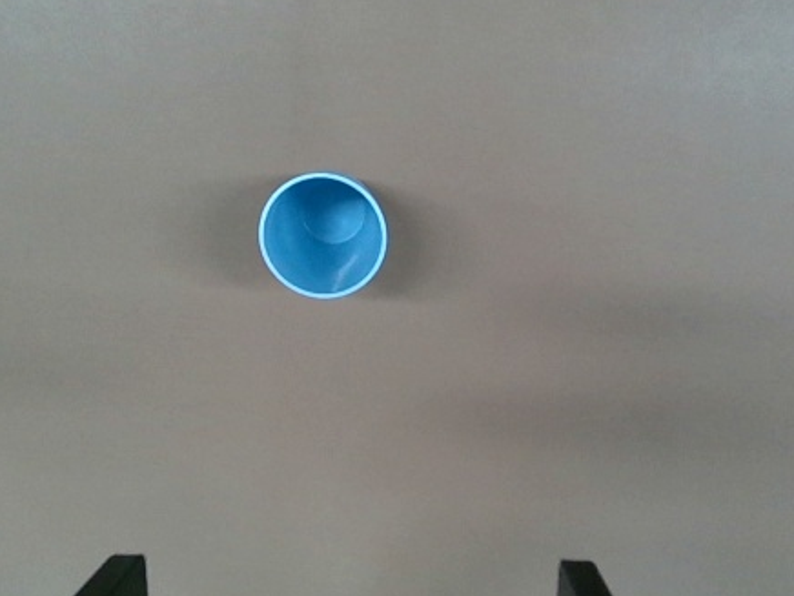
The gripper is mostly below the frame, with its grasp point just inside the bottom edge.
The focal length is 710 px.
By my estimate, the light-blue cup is 54 cm from the camera.
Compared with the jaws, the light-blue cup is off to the left.
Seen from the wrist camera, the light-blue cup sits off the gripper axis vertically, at 9 cm up.
